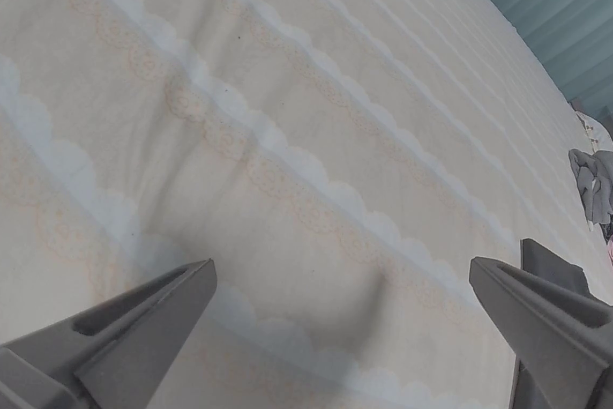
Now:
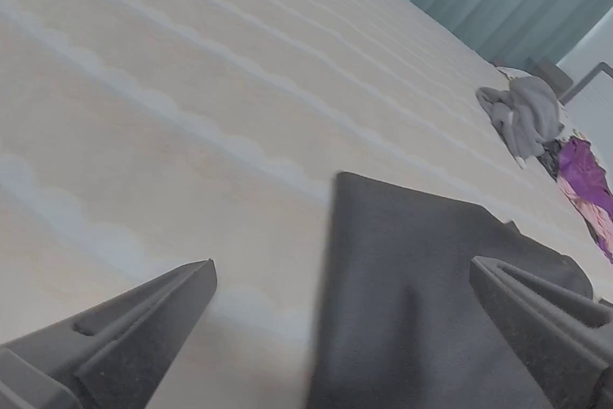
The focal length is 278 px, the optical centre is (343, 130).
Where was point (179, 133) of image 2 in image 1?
[472, 211]
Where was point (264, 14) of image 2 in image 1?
[469, 82]
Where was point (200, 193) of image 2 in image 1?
[486, 254]
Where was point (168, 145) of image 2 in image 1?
[470, 221]
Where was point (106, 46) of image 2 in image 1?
[419, 128]
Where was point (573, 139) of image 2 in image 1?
out of view
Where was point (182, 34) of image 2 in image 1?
[447, 113]
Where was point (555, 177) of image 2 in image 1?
[607, 240]
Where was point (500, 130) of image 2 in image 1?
[582, 195]
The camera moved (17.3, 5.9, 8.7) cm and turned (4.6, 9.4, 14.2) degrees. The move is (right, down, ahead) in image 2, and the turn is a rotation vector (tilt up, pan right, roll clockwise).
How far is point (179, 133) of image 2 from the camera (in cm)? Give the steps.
Match in image 1: (472, 211)
Lens distortion: too large to triangulate
Estimated depth ≈ 13.4 cm
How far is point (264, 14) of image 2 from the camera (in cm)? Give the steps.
Match in image 1: (469, 82)
Lens distortion: too large to triangulate
Estimated depth ≈ 27.5 cm
